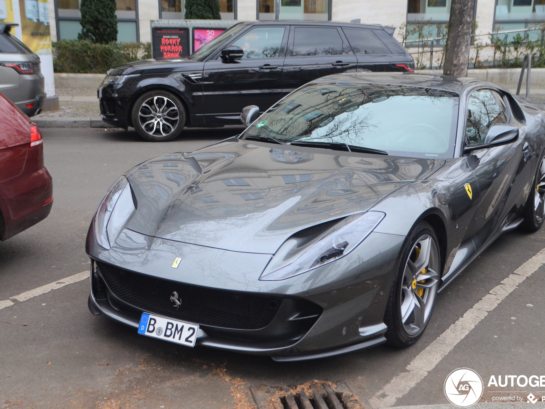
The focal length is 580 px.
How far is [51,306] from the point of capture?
3.74 metres

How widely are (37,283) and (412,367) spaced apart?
2.62m

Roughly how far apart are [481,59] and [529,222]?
525 inches

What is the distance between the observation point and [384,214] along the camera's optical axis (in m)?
2.99

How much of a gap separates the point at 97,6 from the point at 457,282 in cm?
1492

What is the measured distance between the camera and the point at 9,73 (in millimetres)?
9079

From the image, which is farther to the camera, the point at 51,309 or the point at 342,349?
the point at 51,309

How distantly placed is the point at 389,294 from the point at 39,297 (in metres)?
2.34

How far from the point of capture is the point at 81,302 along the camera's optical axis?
12.5ft

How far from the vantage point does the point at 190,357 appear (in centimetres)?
314

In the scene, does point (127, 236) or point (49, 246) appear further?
point (49, 246)

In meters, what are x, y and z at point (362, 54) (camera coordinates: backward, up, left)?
(-10.08, 2.61, -1.55)

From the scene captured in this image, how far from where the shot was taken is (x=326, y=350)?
9.30 ft

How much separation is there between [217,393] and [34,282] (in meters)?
1.97

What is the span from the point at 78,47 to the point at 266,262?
13741 mm

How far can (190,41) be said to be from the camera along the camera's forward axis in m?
13.4

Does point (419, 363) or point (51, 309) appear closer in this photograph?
point (419, 363)

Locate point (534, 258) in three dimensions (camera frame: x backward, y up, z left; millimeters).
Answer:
(-4699, -437, -2133)

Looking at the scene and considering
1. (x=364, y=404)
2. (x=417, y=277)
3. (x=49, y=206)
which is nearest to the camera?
(x=364, y=404)

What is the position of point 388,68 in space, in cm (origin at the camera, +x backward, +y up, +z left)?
(-1010, 237, -201)

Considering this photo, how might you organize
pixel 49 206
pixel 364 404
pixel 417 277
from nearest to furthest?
pixel 364 404 → pixel 417 277 → pixel 49 206

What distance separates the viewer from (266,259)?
2.75 meters

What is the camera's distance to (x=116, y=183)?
3.71 m
